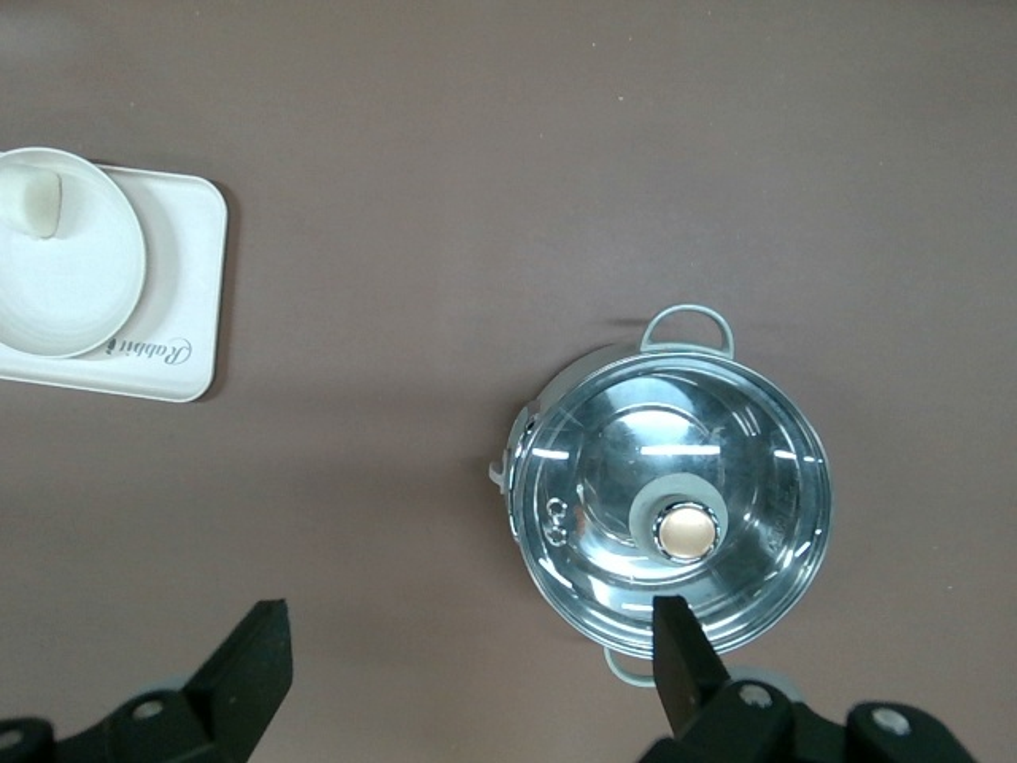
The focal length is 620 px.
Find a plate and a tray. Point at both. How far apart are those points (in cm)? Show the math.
Plate: pixel (72, 285), depth ≈ 60.7 cm
Tray: pixel (161, 356), depth ≈ 61.0 cm
Difference in the image plane ≈ 11.3 cm
Depth difference = 61.0 - 60.7 = 0.3 cm
Straight-line distance = √(difference in the image plane² + depth difference²) = √(11.3² + 0.3²) = 11.3 cm
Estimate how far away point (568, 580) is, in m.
0.495
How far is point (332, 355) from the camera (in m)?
0.608
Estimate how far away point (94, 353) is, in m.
0.613
